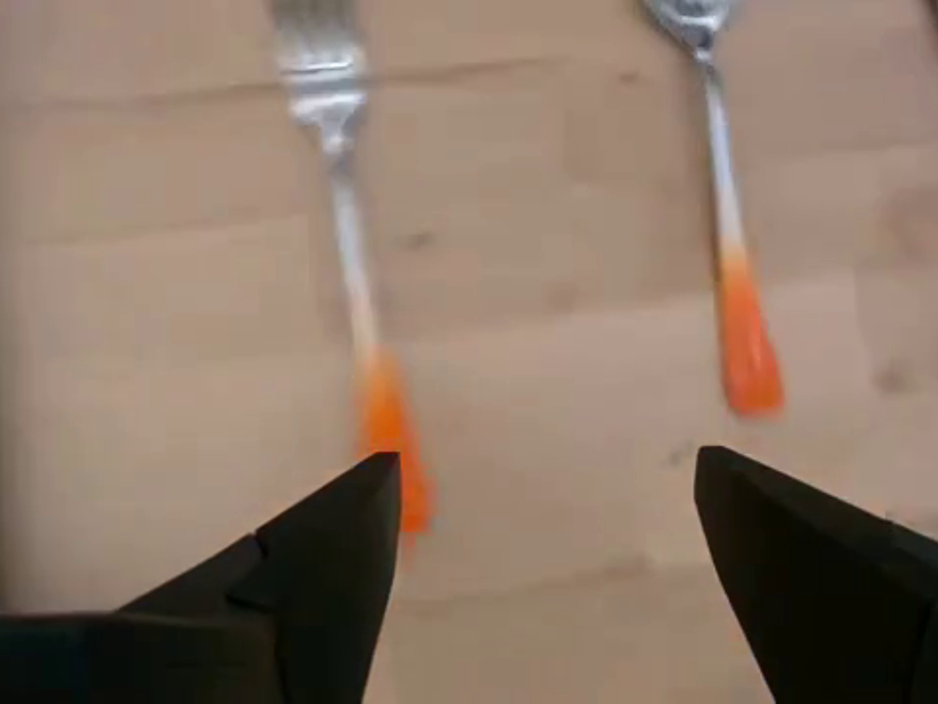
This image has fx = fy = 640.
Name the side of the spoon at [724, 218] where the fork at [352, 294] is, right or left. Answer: left
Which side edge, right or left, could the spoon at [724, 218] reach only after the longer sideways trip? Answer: left
